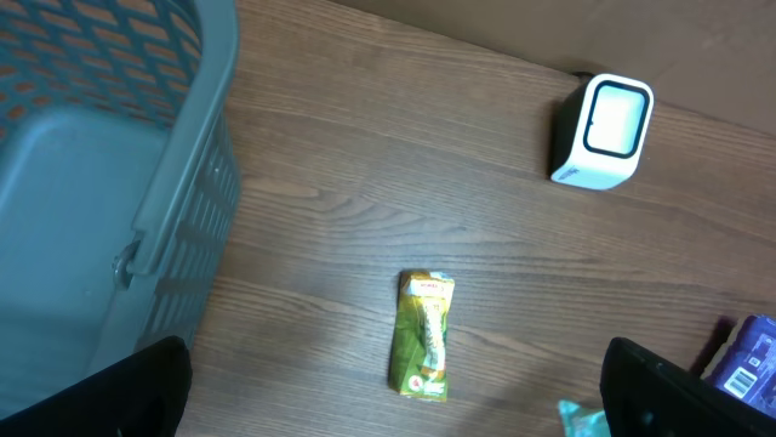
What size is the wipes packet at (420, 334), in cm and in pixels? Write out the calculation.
Actual size ≈ 12.9 cm
Edge pixels: (417, 397), (425, 272)
Apparent size = √((425 − 417)² + (397 − 272)²) = 125 px
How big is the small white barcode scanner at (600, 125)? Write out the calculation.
Actual size ≈ 13.9 cm
Edge pixels: (585, 187), (613, 74)
Apparent size = √((613 − 585)² + (187 − 74)²) = 116 px
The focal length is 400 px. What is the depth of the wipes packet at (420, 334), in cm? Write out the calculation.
Distance from the camera = focal length × actual size / apparent size = 400 × 12.9 / 125 = 41.3 cm
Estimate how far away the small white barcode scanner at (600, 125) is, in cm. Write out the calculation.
Distance from the camera = focal length × actual size / apparent size = 400 × 13.9 / 116 = 47.9 cm
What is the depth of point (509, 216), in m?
0.506
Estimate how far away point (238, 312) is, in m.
0.436
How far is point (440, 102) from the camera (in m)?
0.517
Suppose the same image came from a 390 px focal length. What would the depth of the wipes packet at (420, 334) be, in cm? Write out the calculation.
Distance from the camera = focal length × actual size / apparent size = 390 × 12.9 / 125 = 40.2 cm
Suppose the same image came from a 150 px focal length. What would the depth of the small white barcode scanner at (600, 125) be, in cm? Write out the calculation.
Distance from the camera = focal length × actual size / apparent size = 150 × 13.9 / 116 = 18.0 cm
